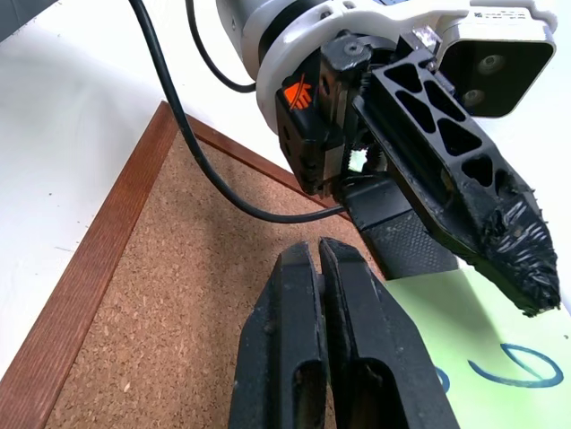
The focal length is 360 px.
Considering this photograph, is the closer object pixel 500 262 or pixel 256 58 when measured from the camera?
pixel 500 262

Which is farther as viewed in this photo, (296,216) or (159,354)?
(296,216)

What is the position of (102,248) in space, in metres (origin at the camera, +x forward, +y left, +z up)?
(0.151, 0.079, -0.015)

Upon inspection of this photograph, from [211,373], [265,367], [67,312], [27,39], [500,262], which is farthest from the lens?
[27,39]

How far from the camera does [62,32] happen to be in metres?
0.23

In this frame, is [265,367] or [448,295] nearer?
[265,367]

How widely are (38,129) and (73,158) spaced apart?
0.077ft

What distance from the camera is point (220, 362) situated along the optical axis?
155 millimetres

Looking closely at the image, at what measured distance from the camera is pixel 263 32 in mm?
138

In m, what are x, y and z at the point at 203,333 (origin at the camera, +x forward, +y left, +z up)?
(0.157, 0.037, -0.053)

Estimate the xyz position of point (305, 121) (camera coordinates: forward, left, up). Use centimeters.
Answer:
(12.1, -0.7, 3.2)

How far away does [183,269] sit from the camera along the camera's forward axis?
17.1 centimetres

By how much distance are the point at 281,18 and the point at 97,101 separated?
0.453 feet

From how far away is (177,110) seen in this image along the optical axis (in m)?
0.17

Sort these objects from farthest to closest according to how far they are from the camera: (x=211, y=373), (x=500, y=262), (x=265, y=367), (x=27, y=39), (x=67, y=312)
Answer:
(x=27, y=39) > (x=211, y=373) > (x=67, y=312) > (x=500, y=262) > (x=265, y=367)

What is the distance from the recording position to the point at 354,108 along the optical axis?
10.7 centimetres

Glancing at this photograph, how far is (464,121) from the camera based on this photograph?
0.09 m

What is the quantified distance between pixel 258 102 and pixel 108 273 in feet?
0.31

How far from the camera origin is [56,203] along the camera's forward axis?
158mm

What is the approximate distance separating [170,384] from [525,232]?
130mm

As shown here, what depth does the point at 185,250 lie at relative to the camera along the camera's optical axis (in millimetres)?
178

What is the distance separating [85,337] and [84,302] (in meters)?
0.01

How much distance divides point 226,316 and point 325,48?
0.409ft
